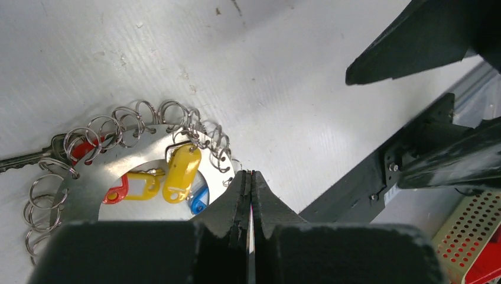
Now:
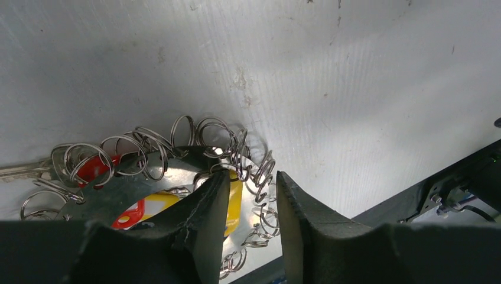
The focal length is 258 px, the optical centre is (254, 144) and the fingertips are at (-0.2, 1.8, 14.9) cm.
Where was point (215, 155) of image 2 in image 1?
[177, 131]
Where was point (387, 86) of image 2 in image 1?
[302, 68]
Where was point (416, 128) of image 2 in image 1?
[343, 101]
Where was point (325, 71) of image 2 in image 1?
[246, 61]
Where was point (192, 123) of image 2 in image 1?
[152, 107]
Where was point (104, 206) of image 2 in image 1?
[94, 180]
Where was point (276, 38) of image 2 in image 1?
[202, 40]
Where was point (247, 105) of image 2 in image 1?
[193, 92]
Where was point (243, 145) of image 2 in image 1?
[198, 123]
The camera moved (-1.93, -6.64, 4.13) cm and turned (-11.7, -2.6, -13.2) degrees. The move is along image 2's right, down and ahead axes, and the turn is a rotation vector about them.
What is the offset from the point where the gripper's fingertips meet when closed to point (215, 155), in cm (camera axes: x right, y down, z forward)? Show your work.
In image 1: (177, 131)
Lens distortion: small
Corrected for the turn = (177, 131) rotated by (11.7, 2.6, 13.2) degrees = (198, 61)
Disparity in y = 61 - 155 = -94 px
Pixels from centre = 61 - 144 = -83 px
Depth = (focal length × move down - pixels from centre × move ahead) / disparity = (258 × (-6.64) - (-83) × 4.13) / (-94) = (-1713.12 - (-342.79)) / (-94) = -1370.33 / (-94) = 14.6 cm
Right of the camera = (x - centre x) × depth / focal length = (215 - 254) × 14.6 / 258 = -2.2 cm
Down from the camera = (y - centre y) × depth / focal length = (155 - 144) × 14.6 / 258 = 0.6 cm
Offset = (right, down, depth) - fingertips = (-2.2, 0.6, 14.6) - (-0.2, 1.8, 14.9) = (-2.0, -1.2, -0.3) cm
Between the fingers? maybe
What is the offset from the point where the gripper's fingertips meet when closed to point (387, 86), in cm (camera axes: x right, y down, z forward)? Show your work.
In image 1: (302, 68)
Lens distortion: small
Corrected for the turn = (302, 68) rotated by (11.7, 2.6, 13.2) degrees = (343, 22)
Disparity in y = 22 - 86 = -64 px
Pixels from centre = 22 - 144 = -122 px
Depth = (focal length × move down - pixels from centre × move ahead) / disparity = (258 × (-6.64) - (-122) × 4.13) / (-64) = (-1713.12 - (-503.86)) / (-64) = -1209.26 / (-64) = 18.9 cm
Right of the camera ≈ 9.9 cm
Down from the camera ≈ -4.3 cm
Offset = (right, down, depth) - fingertips = (9.9, -4.3, 18.9) - (-0.2, 1.8, 14.9) = (10.1, -6.1, 4.0) cm
Between the fingers? no
